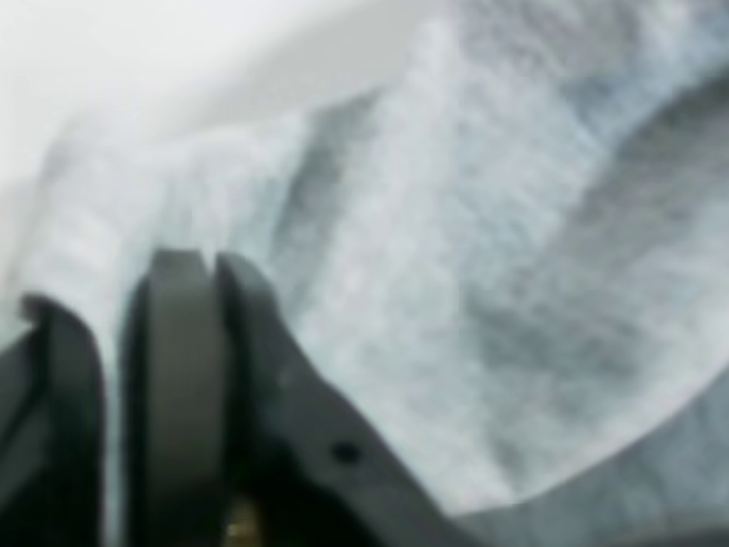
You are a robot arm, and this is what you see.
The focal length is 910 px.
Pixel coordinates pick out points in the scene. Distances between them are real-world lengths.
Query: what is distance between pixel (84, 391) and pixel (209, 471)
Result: 1.6 cm.
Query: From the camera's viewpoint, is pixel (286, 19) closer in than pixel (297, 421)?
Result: No.
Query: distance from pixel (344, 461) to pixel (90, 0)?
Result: 15.5 cm.
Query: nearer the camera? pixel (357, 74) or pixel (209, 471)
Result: Pixel (209, 471).
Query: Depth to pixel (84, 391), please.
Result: 9.3 cm.
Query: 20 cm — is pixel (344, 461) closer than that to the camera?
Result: Yes.
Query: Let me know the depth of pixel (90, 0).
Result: 20.6 cm.
